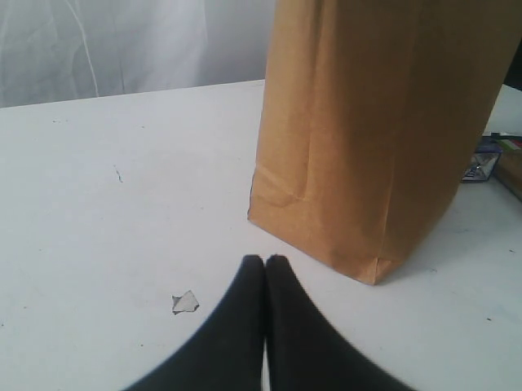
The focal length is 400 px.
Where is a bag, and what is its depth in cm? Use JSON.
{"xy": [375, 122], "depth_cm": 26.6}
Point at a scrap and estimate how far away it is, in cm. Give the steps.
Position in the image: (185, 301)
Edges: (172, 307), (196, 299)
Size in the image = sqrt((196 - 172)^2 + (307 - 299)^2) = 25 px
Physical size ≈ 1.9 cm
Depth = focal length * physical size / size in the image = 400 * 1.9 / 25 = 30.4 cm
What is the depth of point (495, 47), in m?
0.252
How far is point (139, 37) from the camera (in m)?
0.688
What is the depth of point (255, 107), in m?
0.668
